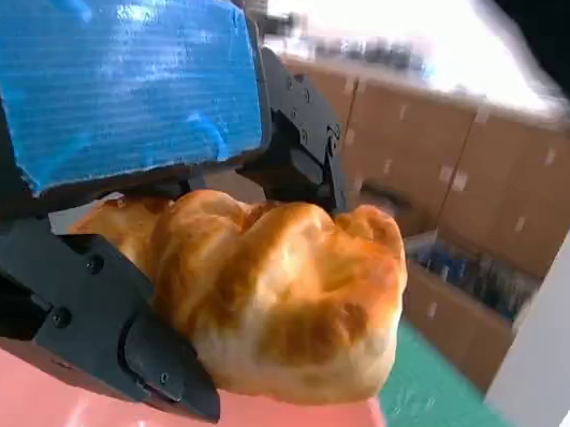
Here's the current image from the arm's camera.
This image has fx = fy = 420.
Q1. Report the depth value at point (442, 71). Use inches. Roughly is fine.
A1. 72

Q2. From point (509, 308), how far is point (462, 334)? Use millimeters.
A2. 185

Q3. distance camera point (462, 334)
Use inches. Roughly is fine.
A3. 58

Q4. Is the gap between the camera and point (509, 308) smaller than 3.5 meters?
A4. Yes.

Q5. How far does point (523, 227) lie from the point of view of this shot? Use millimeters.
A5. 1653

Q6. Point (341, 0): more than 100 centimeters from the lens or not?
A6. Yes.

